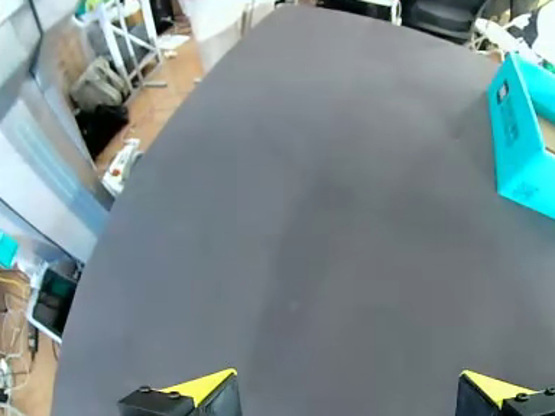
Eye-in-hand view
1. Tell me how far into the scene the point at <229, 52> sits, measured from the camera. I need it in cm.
The point at <229, 52> lies at roughly 69.4 centimeters from the camera.
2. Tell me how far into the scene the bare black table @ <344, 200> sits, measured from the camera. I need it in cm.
The bare black table @ <344, 200> lies at roughly 45.2 centimeters from the camera.
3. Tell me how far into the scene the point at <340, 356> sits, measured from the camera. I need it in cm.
The point at <340, 356> lies at roughly 33.8 centimeters from the camera.
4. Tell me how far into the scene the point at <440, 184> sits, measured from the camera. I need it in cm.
The point at <440, 184> lies at roughly 46.1 centimeters from the camera.
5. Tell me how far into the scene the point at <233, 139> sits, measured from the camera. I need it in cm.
The point at <233, 139> lies at roughly 53.0 centimeters from the camera.
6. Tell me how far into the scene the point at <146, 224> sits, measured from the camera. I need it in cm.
The point at <146, 224> lies at roughly 45.6 centimeters from the camera.
